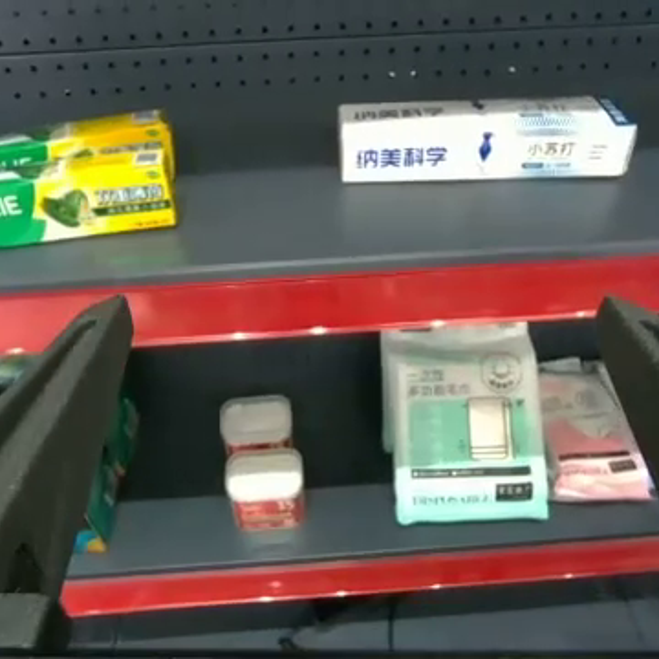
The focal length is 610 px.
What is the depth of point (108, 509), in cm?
70.8
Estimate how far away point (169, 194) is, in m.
0.409
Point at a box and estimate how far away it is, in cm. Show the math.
Location: (454, 140)
Edges: (342, 143), (634, 136)
Span in pixels = sqrt((634 - 342)^2 + (143 - 136)^2) = 292 px
True span ≈ 21.3 cm
Depth = focal length * true span / span in pixels = 610 * 21.3 / 292 = 44.5 cm
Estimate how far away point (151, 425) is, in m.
0.807
